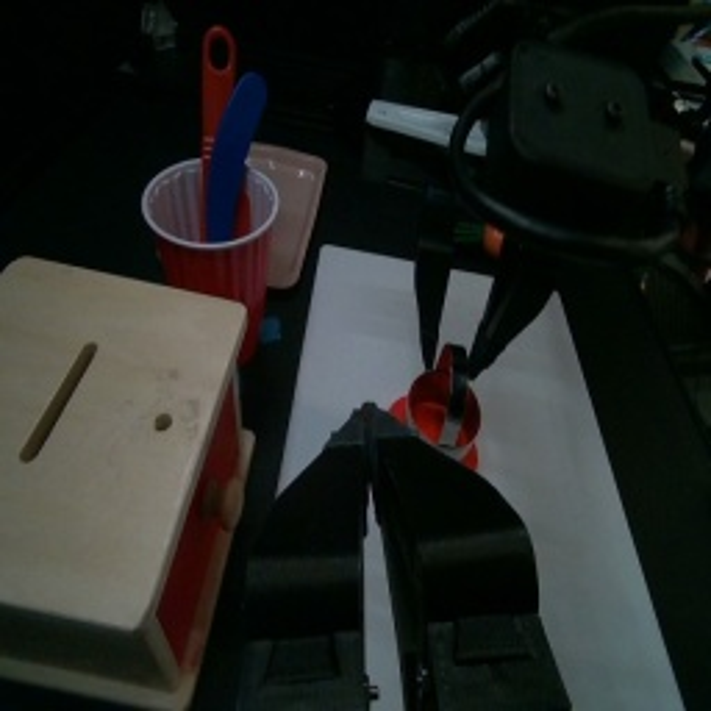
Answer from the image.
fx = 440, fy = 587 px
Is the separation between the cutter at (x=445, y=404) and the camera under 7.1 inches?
no

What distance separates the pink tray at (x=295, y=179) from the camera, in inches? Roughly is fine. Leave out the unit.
22

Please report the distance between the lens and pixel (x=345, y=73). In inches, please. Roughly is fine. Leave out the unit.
29

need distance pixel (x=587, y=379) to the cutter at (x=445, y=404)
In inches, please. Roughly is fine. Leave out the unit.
7

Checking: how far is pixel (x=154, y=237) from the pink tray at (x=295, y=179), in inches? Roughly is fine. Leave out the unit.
11

